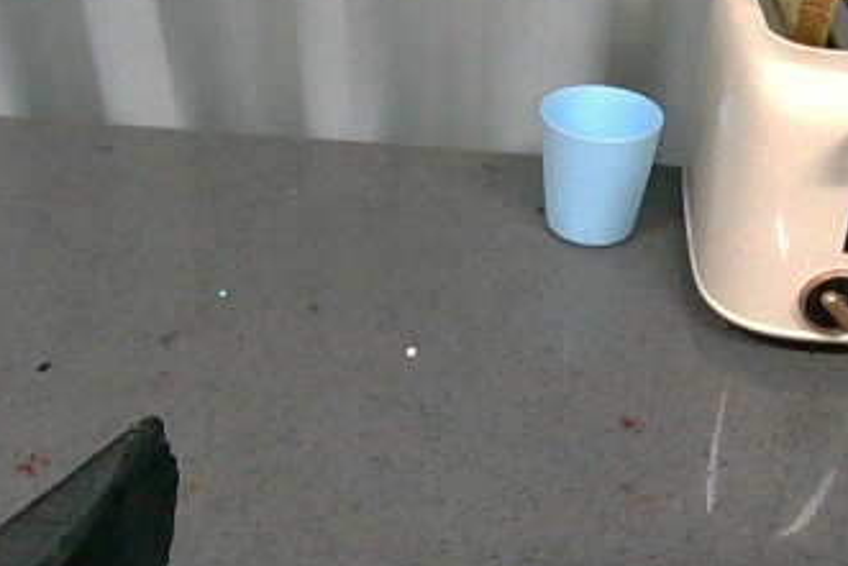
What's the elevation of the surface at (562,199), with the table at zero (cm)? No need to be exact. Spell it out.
three centimetres

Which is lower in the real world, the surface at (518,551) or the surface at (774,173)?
the surface at (518,551)

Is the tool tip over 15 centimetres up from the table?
yes

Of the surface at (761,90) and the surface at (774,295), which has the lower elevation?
the surface at (774,295)

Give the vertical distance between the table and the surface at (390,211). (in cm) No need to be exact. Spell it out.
zero centimetres

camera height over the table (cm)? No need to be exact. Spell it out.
thirty-four centimetres

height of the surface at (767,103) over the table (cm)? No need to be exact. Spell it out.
fifteen centimetres

